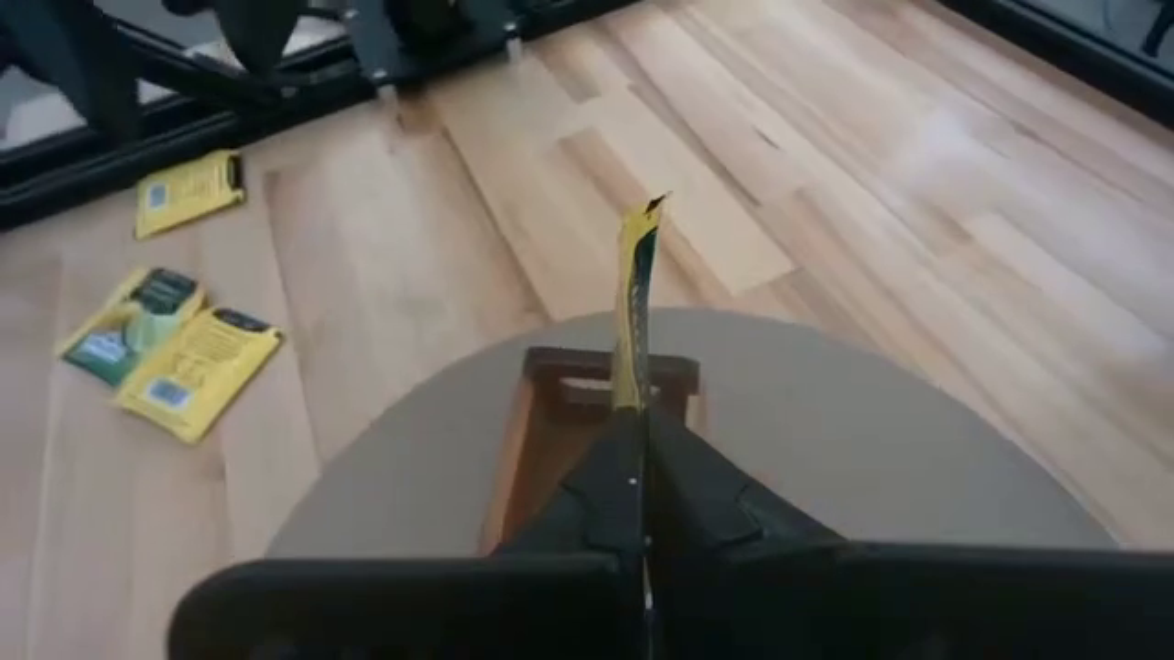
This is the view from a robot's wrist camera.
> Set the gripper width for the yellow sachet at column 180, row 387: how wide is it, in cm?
Around 7.4 cm, I'd say.
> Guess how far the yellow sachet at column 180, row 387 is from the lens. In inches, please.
Roughly 12.7 in from the viewpoint.
